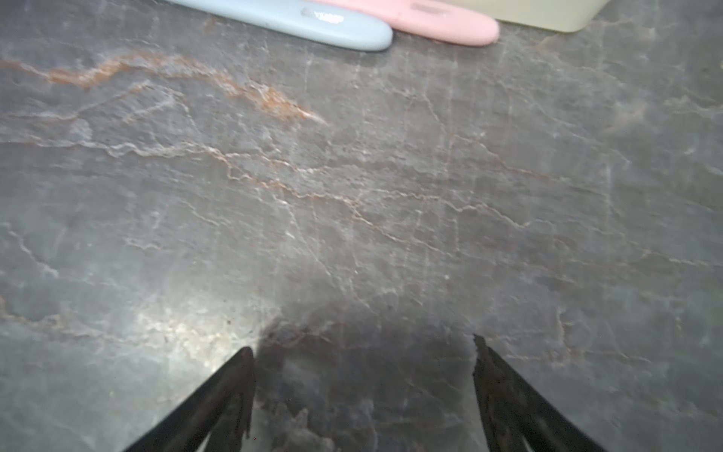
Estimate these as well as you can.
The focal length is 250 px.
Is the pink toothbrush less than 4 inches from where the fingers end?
No
